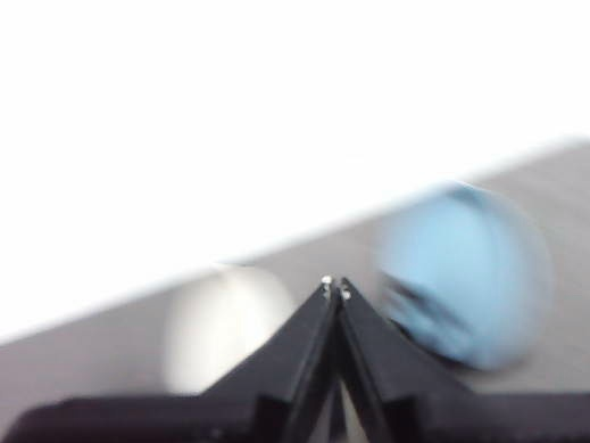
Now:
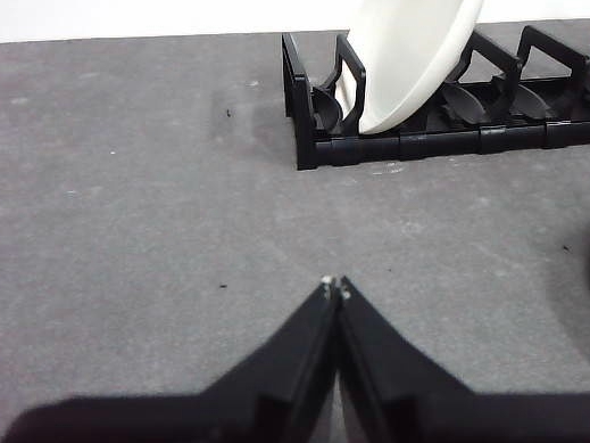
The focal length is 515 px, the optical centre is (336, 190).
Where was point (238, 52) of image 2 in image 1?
[101, 355]
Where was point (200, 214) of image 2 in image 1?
out of view
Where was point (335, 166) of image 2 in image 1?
out of view
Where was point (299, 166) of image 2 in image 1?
out of view
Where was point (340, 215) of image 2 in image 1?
out of view
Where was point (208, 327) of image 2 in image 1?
out of view
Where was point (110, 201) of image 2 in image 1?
out of view
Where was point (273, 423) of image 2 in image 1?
on the gripper
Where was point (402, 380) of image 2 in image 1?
on the gripper
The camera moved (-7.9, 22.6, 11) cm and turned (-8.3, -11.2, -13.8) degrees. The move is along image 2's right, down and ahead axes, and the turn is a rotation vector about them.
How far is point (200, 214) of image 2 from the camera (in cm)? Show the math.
In image 1: out of view, so can't triangulate
Estimated depth ≈ 36.5 cm
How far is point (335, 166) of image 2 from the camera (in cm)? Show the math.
In image 1: out of view, so can't triangulate
Estimated depth ≈ 42.3 cm
